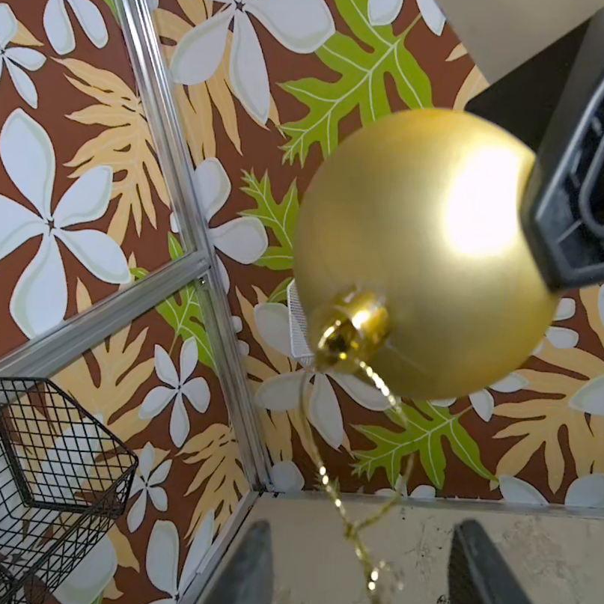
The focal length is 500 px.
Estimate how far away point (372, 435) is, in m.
0.822
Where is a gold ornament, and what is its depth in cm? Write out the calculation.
Position in the image: (423, 291)
Edges: (398, 113), (443, 398)
Span in pixels = sqrt((443 - 398)**2 + (398 - 113)**2) = 289 px
Real span ~ 5.2 cm
Distance = focal length * real span / span in pixels = 500 * 5.2 / 289 = 9.0 cm
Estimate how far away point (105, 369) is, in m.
0.611
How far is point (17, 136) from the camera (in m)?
0.523
